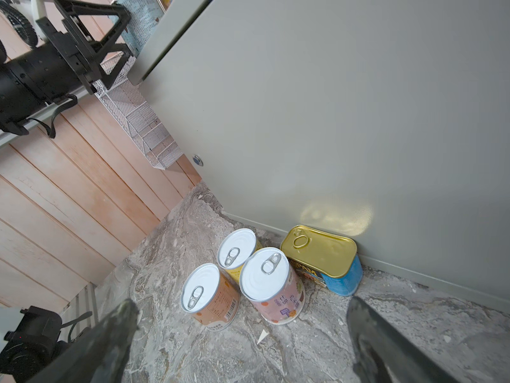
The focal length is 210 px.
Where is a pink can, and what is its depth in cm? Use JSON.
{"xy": [270, 282], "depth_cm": 27.5}
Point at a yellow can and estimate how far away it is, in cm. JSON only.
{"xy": [240, 244], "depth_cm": 35.8}
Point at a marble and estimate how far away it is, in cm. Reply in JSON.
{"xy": [472, 338], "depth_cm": 19.5}
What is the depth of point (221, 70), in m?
0.22
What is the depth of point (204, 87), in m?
0.26
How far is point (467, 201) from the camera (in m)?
0.15
